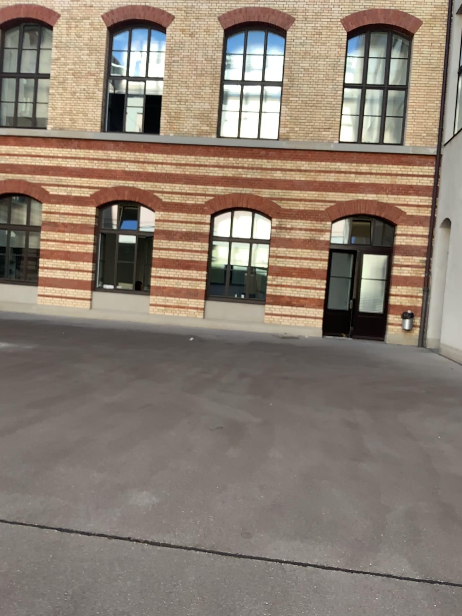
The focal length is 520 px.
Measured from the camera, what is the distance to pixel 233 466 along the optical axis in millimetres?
3734

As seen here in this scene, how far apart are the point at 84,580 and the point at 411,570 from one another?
1518 mm

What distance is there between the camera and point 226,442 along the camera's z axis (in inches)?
169

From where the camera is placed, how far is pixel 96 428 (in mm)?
4449

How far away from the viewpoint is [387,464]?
4055 millimetres

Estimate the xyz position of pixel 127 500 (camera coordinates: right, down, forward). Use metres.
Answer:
(-0.61, 1.13, 3.01)

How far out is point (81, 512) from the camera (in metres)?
2.80

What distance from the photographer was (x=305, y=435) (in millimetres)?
4645

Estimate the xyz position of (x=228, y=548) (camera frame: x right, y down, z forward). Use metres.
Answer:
(-0.02, 1.20, 2.55)

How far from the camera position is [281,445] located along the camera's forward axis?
433 centimetres

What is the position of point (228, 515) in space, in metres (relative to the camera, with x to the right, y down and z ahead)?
(-0.02, 1.18, 2.93)

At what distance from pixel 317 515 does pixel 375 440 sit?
1835 mm

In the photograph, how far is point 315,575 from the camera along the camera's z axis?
2.38 m

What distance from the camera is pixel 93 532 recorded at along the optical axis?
259 centimetres
